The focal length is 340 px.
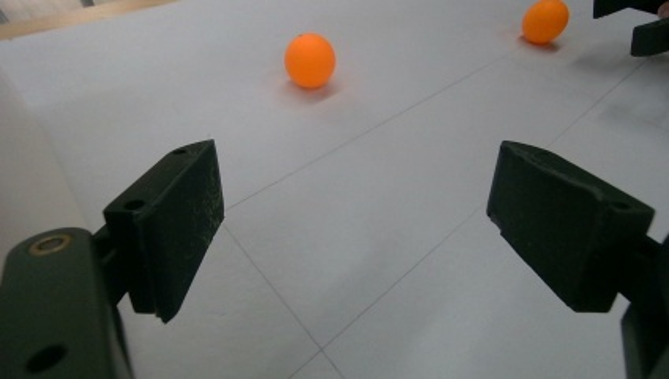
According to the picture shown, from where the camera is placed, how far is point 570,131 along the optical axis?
0.257 m

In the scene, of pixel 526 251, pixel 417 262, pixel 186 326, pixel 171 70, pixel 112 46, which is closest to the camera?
pixel 526 251

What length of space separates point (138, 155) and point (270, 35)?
18.9 cm

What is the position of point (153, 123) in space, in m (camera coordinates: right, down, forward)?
(-0.127, -0.046, 0.239)

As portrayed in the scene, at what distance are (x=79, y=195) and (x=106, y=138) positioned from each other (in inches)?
2.00

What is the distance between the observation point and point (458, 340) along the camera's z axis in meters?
0.151

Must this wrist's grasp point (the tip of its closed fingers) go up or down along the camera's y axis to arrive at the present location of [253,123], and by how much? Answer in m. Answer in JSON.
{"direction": "up", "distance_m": 0.042}

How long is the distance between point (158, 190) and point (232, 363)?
9.9 centimetres

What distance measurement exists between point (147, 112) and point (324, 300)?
19.1 cm

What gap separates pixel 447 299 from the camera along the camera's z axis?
164mm

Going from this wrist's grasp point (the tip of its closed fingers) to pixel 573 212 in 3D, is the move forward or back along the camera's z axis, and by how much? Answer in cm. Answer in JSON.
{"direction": "back", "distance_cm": 3.4}

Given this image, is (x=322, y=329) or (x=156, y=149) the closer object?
(x=322, y=329)

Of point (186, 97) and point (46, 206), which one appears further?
point (186, 97)

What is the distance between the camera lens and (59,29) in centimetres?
32.9

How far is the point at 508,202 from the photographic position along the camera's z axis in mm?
94

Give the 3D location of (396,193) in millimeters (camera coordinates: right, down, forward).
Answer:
(38, 2, 208)

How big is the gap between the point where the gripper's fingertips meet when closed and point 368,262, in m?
0.080

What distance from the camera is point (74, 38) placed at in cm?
31.8

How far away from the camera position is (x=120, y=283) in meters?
0.071

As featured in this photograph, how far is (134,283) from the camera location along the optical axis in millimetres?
72

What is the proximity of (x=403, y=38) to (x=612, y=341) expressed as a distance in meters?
0.301

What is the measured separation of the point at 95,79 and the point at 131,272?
272 millimetres

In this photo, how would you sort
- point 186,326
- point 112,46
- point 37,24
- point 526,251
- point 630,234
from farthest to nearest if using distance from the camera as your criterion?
point 37,24 > point 112,46 > point 186,326 > point 526,251 > point 630,234

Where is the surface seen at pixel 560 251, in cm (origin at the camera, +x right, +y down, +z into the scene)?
(5.2, 1.4, 7.8)

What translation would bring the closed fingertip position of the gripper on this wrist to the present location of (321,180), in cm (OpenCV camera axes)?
(-1.3, -0.1, 10.3)

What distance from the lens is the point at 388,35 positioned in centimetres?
35.2
